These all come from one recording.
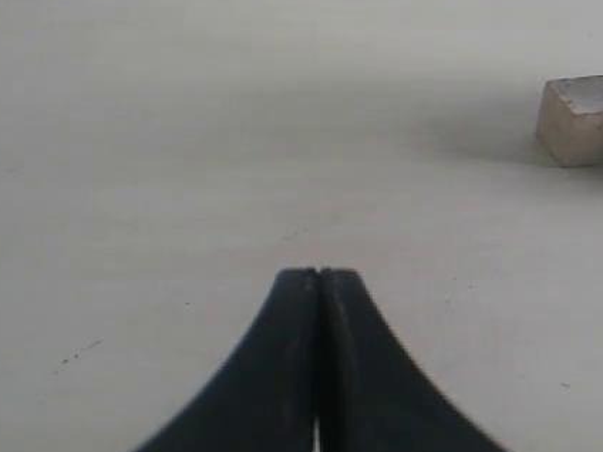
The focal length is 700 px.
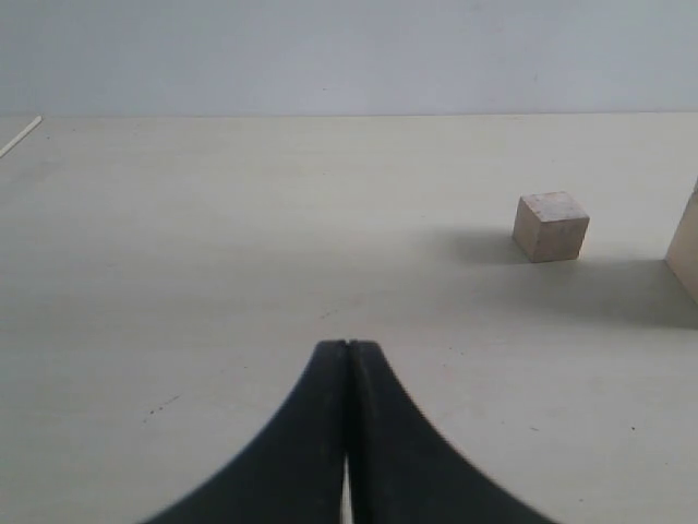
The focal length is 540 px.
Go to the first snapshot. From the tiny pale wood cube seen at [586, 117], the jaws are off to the left as seen in the photo.
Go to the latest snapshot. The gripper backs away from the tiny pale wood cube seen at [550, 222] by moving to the left.
